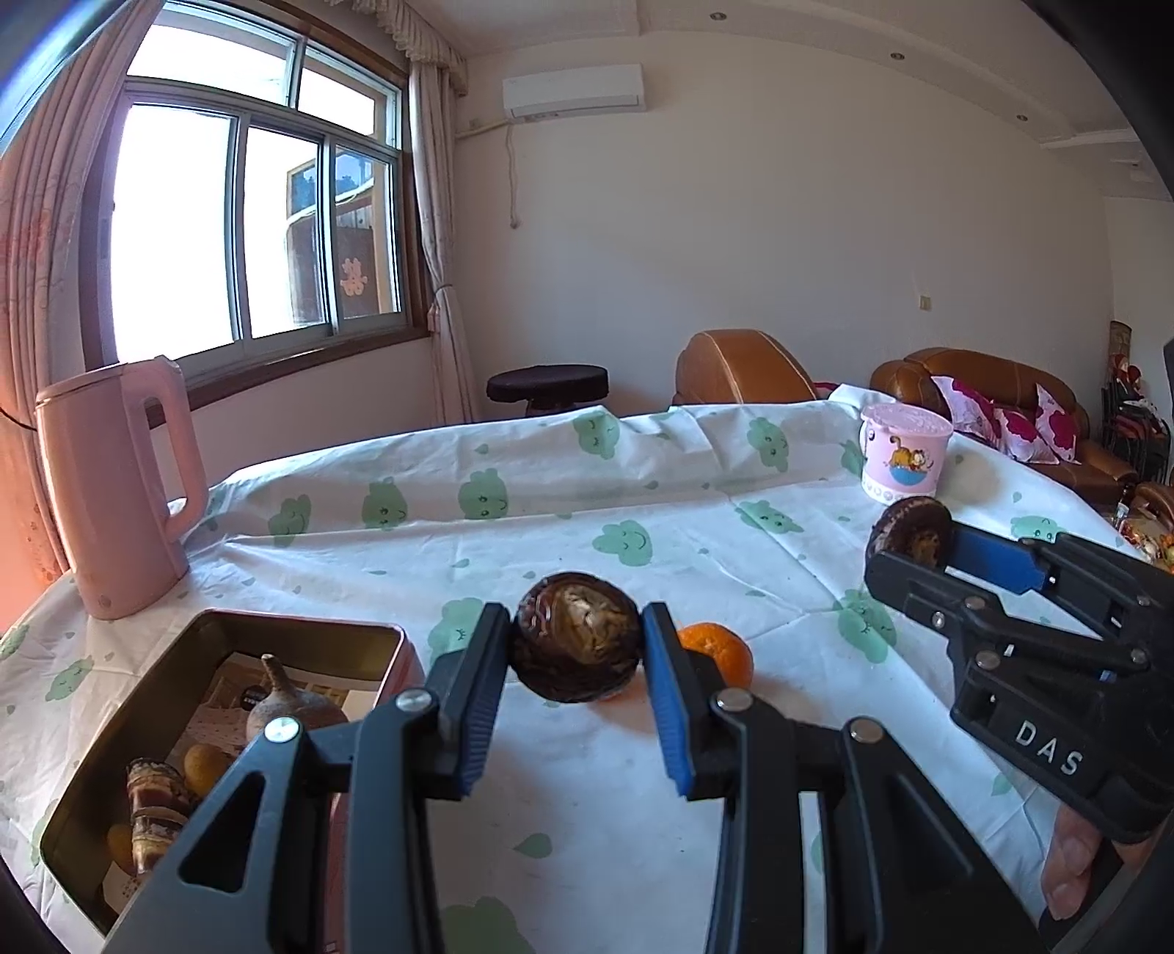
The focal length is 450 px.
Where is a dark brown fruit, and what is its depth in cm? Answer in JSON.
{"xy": [577, 647], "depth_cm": 10.7}
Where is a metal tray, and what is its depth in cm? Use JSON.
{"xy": [315, 637], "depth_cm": 19.4}
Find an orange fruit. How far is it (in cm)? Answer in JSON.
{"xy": [715, 641], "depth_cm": 18.7}
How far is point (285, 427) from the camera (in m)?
1.247
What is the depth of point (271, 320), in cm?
123.2
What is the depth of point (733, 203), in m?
1.931
